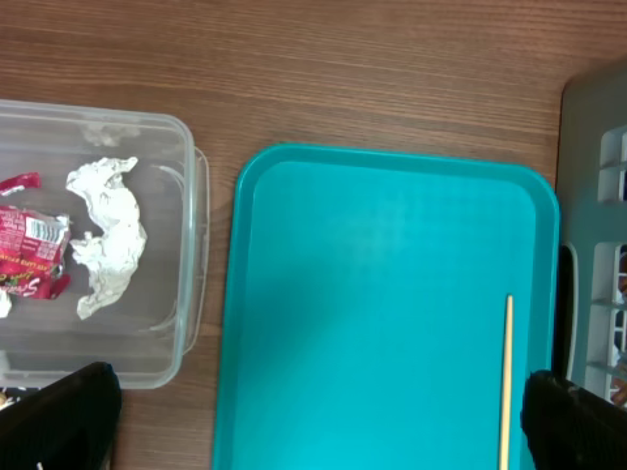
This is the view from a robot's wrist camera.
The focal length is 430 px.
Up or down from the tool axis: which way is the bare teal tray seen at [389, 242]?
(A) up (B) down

(B) down

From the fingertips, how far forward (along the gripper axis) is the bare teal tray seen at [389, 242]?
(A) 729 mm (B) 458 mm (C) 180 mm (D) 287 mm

(D) 287 mm

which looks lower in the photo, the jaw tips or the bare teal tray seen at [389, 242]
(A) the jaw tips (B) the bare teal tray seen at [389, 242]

(A) the jaw tips

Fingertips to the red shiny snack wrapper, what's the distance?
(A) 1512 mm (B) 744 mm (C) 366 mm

(C) 366 mm

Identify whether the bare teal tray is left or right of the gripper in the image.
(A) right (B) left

(A) right

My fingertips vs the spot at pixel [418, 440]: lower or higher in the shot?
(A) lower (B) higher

(B) higher

